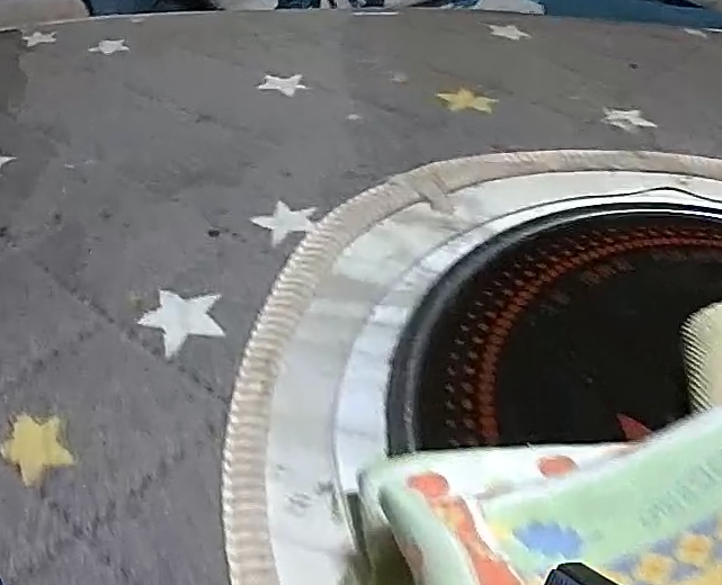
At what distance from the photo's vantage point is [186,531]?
0.18m

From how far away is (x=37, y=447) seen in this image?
0.638ft

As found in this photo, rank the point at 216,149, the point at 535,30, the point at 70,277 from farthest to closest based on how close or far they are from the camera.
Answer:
the point at 535,30
the point at 216,149
the point at 70,277

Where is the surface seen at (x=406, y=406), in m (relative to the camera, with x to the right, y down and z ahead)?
(0.012, 0.030, 0.218)

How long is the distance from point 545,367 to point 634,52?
27.7cm

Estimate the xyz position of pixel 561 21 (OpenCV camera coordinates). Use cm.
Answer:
(12.0, -16.1, 47.1)

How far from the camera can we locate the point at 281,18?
0.45 m

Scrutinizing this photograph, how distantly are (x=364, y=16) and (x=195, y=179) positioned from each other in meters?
0.20

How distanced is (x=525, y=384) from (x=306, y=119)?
0.17 m

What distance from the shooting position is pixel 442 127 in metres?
0.34

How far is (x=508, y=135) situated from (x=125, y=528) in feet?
0.76

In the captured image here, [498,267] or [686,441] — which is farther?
[498,267]

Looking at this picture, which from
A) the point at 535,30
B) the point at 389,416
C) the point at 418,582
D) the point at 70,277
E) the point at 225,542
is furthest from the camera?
the point at 535,30

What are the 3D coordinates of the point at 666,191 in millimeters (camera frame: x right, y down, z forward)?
(121, -41, 316)

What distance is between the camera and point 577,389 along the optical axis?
0.23 m

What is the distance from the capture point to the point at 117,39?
0.42 meters

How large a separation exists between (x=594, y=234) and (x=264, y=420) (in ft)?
0.48

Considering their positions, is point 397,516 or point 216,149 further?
point 216,149

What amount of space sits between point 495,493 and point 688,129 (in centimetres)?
24.6

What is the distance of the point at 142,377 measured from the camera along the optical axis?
21.8cm

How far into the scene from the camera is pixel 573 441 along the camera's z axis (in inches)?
8.32

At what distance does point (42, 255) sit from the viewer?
262mm

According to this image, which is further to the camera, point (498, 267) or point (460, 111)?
point (460, 111)
